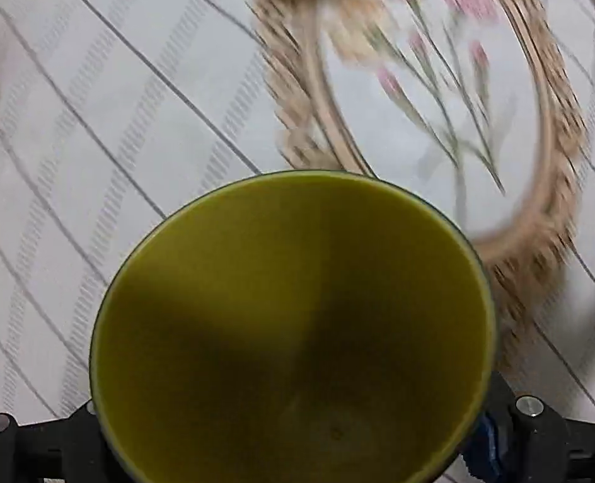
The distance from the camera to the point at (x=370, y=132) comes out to 200 mm.
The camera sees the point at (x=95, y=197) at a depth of 203 mm.
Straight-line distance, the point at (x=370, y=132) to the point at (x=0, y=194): 243 mm.
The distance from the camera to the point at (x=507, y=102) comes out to 198 mm.
